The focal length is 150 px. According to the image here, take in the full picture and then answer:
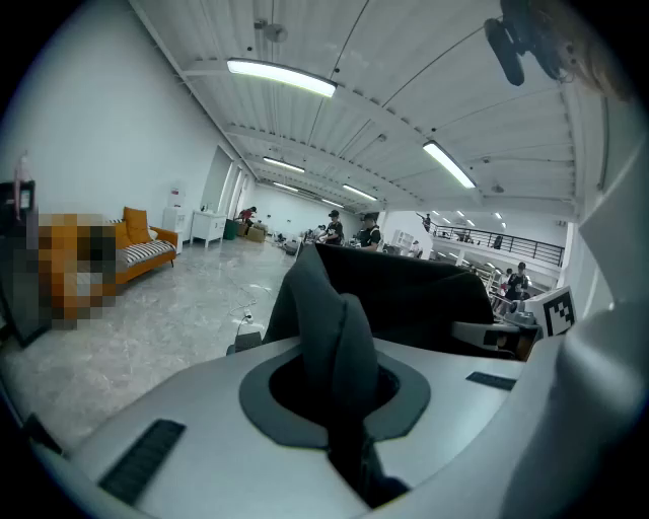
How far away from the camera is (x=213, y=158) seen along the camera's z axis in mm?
2688

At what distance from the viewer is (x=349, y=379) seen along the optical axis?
66 millimetres

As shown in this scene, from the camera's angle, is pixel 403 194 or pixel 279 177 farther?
pixel 279 177

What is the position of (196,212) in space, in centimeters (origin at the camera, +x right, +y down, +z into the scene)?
(-280.2, -100.2, 269.7)

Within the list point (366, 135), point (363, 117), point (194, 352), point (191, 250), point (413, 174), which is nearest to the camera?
point (194, 352)

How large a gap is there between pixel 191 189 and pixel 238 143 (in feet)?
6.568

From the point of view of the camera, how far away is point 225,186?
3.896m

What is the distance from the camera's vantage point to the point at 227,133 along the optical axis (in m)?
2.423

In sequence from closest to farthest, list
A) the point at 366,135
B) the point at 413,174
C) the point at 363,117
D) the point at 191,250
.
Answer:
1. the point at 363,117
2. the point at 366,135
3. the point at 191,250
4. the point at 413,174

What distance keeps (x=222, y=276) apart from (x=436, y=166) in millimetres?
4026

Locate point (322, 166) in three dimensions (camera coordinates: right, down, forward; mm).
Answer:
(-56, -2583, 3953)

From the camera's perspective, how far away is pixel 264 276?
8.707 feet

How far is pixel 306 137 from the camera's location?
2618mm

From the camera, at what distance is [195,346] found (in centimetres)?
88.6

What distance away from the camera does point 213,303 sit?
146.0 centimetres

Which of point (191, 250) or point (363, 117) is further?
point (191, 250)

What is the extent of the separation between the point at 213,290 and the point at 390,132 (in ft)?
10.892

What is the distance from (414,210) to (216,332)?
519.3 centimetres

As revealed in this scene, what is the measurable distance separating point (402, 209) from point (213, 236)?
5.314 m

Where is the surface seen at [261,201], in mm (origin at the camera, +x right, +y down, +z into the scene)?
(-2189, -1962, 4873)

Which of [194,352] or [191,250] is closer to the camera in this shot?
[194,352]

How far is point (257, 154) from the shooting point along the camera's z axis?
3.985m

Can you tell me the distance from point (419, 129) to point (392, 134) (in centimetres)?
44.4
